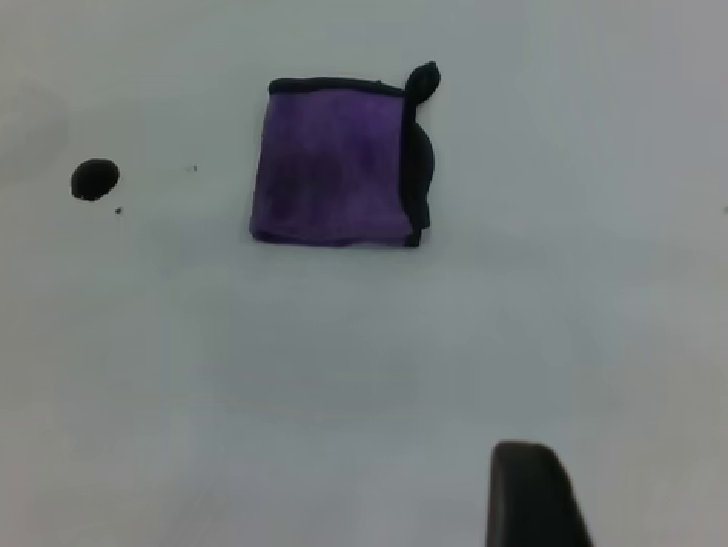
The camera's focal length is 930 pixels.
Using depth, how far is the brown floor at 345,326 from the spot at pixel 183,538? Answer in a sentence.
I don't see a brown floor.
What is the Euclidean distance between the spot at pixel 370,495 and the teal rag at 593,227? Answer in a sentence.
I don't see a teal rag.
